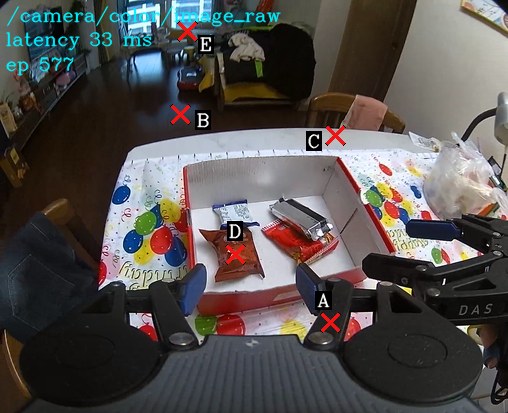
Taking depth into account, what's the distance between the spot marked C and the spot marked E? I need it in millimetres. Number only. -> 4151
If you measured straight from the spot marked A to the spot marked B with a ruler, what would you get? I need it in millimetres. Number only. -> 2266
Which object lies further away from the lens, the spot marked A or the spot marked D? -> spot marked D
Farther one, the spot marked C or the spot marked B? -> spot marked B
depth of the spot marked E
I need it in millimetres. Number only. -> 3223
